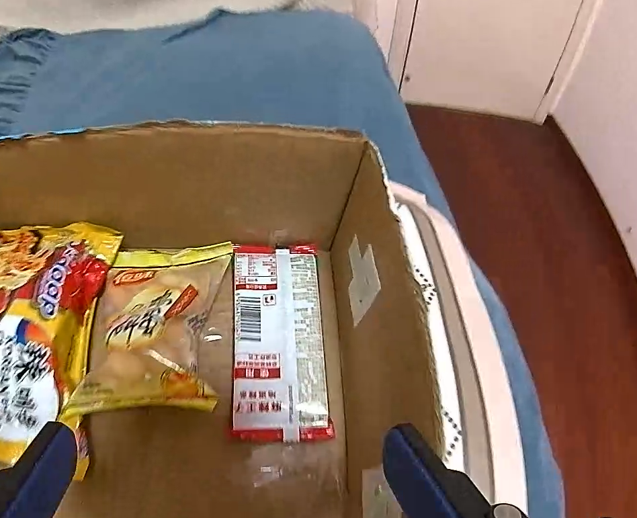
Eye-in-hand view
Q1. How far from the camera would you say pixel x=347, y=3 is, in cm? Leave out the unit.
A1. 125.2

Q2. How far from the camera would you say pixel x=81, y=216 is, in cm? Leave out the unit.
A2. 24.3

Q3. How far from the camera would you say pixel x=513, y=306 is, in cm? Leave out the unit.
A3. 128.1

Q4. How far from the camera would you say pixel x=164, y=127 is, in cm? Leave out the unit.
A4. 20.7

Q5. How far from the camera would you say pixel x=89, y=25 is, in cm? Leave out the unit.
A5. 112.7

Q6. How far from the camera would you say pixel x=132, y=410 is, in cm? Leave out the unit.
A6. 21.4

